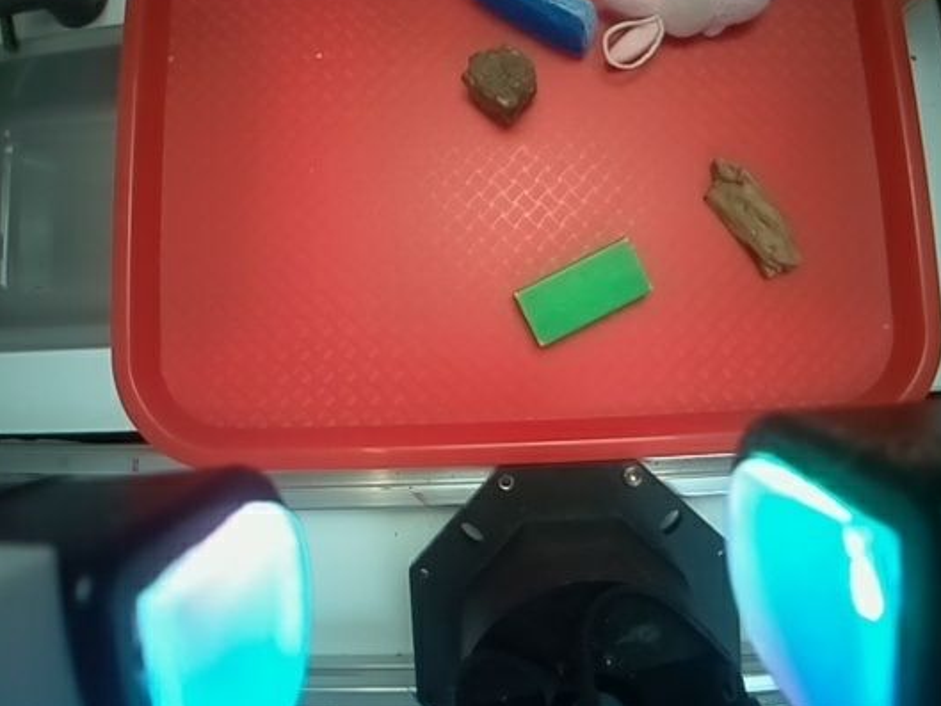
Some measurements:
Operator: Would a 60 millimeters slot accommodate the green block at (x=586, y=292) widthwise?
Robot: yes
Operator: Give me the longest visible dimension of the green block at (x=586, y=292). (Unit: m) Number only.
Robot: 0.063
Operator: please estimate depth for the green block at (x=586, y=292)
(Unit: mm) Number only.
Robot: 288
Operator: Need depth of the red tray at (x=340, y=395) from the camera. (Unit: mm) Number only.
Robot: 289
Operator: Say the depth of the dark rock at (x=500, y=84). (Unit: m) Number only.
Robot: 0.278
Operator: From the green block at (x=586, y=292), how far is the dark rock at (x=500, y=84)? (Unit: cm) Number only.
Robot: 10.8
